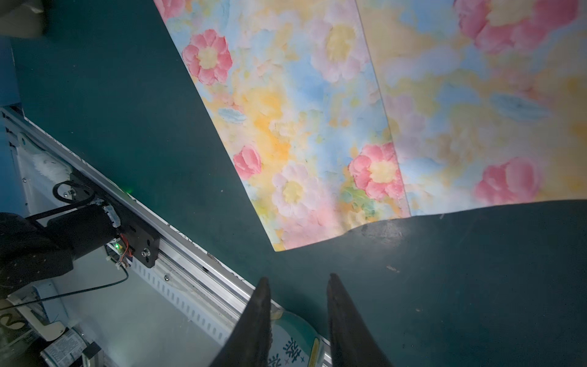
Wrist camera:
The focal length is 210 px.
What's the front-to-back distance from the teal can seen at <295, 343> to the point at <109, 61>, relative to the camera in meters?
0.03
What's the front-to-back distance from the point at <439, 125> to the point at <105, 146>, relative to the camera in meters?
0.16
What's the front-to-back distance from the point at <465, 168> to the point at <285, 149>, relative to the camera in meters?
0.05
